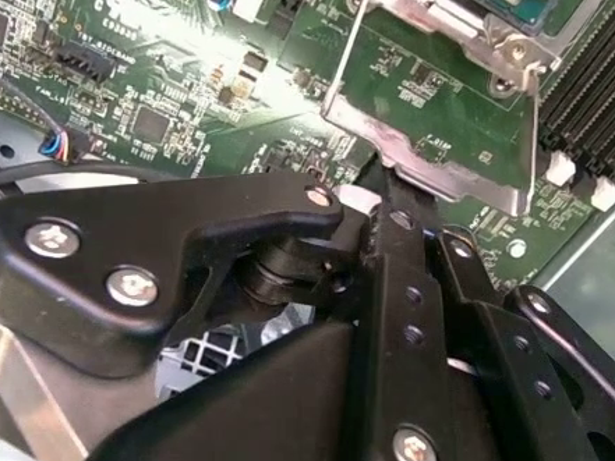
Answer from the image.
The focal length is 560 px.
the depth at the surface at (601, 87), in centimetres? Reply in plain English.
The camera is separated from the surface at (601, 87) by 17.7 cm.
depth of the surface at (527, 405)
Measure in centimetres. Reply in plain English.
From the viewpoint of this photo, the surface at (527, 405) is 7.7 cm away.
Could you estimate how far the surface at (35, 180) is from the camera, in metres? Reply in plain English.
Seen from the camera, the surface at (35, 180) lies at a depth of 0.234 m.
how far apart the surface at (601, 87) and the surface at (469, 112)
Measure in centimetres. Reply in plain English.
The distance from the surface at (601, 87) to the surface at (469, 112) is 4.5 cm.
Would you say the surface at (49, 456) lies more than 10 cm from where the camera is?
Nope.
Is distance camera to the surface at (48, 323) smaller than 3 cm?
Nope.
